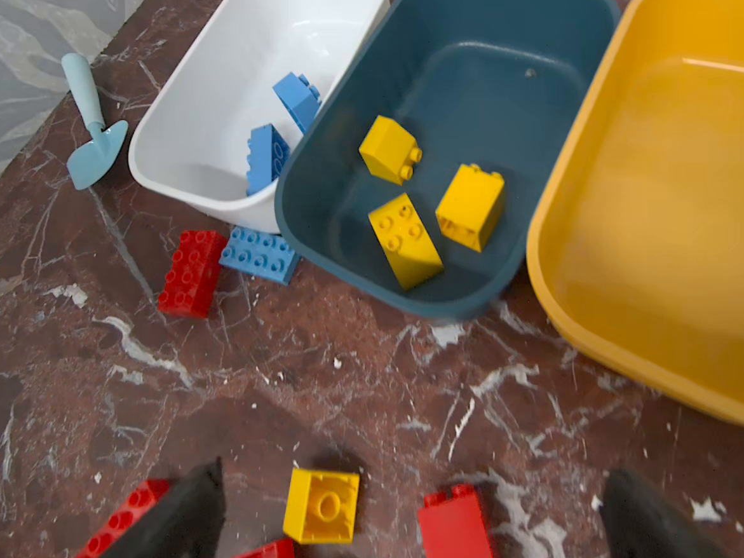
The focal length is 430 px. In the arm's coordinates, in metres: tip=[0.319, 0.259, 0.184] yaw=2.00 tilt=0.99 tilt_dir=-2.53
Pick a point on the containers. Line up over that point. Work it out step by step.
Containers: at (473, 74)
Spot straight below the gripper: (484, 486)
Error right in the image ≈ 0.018 m (measured parallel to the ground, though from here the point appears left of the landing spot)
Error up in the image ≈ 0.285 m
Image right, in the arm's axes = (cos(yaw), sin(yaw)) = (cos(2.00), sin(2.00)) = (-0.416, 0.909)
Image up, in the arm's axes = (-sin(yaw), cos(yaw)) = (-0.909, -0.416)
Move = error right × image right + error up × image up = 0.018 × (-0.416, 0.909) + 0.285 × (-0.909, -0.416) = (-0.267, -0.102) m
New position = tip + move = (0.319, 0.259) + (-0.267, -0.102) = (0.052, 0.157) m
Distance to move = √((-0.267)² + (-0.102)²) = 0.286 m
Lined up already (within 0.02 m)? 0.286 ≥ 0.02, so no
